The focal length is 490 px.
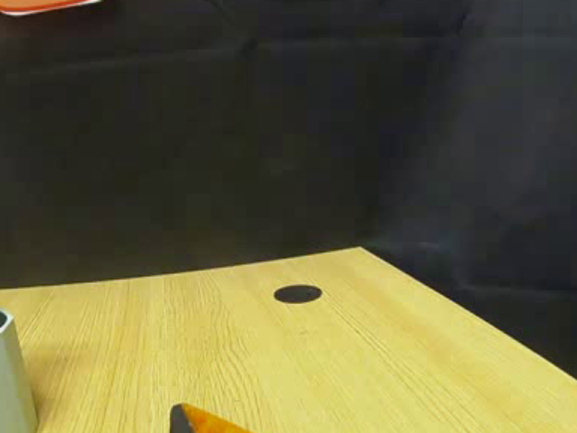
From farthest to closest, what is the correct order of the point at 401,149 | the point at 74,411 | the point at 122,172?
the point at 401,149
the point at 122,172
the point at 74,411

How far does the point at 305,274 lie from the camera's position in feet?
1.897

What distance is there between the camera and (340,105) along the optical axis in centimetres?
59.1

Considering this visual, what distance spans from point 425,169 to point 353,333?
335 mm

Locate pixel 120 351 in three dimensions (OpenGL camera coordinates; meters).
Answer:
(-0.136, -0.133, -0.384)

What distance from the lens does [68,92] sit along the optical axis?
493 mm

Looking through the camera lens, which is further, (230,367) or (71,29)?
(71,29)

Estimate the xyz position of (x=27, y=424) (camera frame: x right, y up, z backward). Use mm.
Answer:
(-147, -152, -243)

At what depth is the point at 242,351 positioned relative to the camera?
0.384m

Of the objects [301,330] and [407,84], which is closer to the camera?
[301,330]

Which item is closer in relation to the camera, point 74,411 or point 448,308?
point 74,411

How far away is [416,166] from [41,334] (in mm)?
521

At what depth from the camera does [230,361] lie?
0.366 meters

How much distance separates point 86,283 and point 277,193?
0.912ft

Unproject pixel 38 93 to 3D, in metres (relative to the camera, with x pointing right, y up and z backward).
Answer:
(-0.277, 0.164, -0.483)

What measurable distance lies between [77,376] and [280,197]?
1.195 feet

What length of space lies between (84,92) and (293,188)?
28.9cm

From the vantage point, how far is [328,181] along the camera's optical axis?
0.628m

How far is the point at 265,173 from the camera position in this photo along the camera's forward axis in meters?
0.602

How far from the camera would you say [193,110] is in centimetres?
54.5

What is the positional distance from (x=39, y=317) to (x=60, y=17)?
385mm

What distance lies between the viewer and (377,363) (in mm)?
350

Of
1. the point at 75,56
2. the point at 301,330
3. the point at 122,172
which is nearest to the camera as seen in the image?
the point at 301,330
